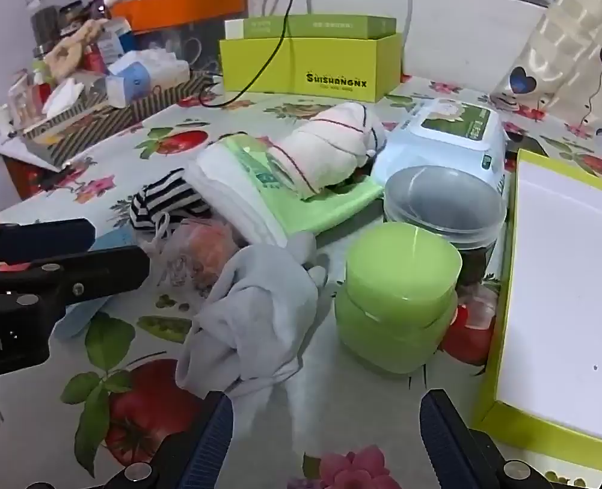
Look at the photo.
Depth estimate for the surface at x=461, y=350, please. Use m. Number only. 0.183
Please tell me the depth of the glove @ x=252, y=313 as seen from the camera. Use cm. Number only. 15.6
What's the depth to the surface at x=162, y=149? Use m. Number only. 0.425
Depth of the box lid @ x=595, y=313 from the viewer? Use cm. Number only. 18.9
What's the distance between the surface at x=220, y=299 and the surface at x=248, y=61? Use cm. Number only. 50.5
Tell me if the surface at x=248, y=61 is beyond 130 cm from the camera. nope
